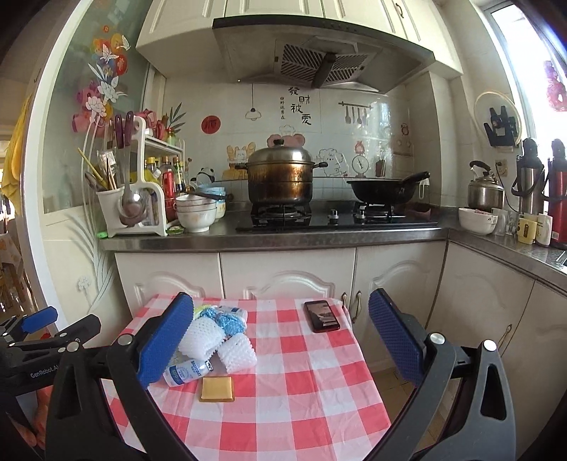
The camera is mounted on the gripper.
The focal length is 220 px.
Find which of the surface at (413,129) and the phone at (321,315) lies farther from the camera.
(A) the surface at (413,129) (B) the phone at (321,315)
A
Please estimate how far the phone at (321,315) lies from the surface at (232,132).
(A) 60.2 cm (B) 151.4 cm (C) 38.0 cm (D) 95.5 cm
D
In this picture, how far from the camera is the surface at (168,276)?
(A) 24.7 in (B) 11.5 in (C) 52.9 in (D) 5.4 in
A
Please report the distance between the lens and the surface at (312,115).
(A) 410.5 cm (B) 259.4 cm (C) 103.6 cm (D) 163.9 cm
C
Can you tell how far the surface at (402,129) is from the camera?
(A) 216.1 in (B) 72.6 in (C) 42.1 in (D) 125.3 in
C
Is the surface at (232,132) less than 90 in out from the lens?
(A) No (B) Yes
B
